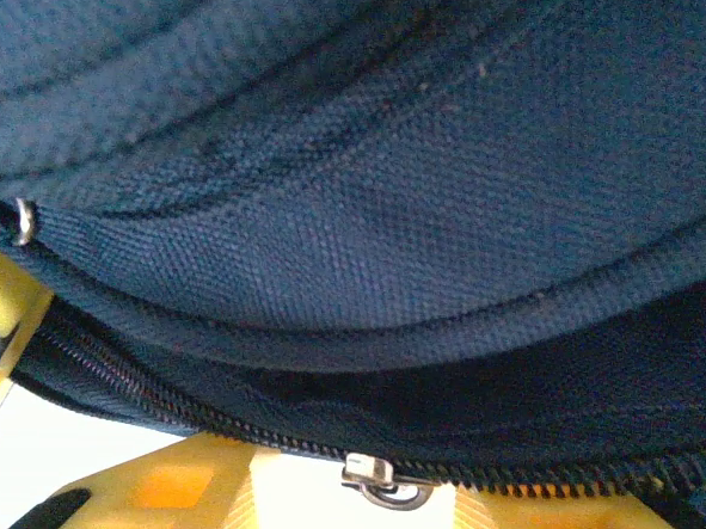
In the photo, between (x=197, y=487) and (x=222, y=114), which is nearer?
(x=222, y=114)

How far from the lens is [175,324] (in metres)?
0.063

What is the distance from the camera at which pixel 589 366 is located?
64 millimetres

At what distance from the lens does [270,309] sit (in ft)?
0.196

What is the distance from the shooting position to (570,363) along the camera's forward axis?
64 millimetres

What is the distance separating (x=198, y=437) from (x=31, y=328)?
0.108ft

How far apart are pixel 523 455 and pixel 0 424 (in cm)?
21.9

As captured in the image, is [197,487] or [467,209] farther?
[197,487]

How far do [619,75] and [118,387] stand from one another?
8.5 centimetres

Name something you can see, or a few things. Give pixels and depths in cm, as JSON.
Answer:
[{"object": "metal zipper slider", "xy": [375, 469], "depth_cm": 7.0}]

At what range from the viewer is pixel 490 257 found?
0.173 feet

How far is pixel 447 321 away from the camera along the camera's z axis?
0.057 meters

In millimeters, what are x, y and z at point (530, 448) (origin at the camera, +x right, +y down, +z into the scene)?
(24, 25, 64)

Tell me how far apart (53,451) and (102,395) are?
14.4 centimetres

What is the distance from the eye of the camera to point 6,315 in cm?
7.1

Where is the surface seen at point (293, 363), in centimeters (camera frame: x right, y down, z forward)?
(-0.8, 1.3, 6.2)

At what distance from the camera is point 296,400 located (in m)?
0.073
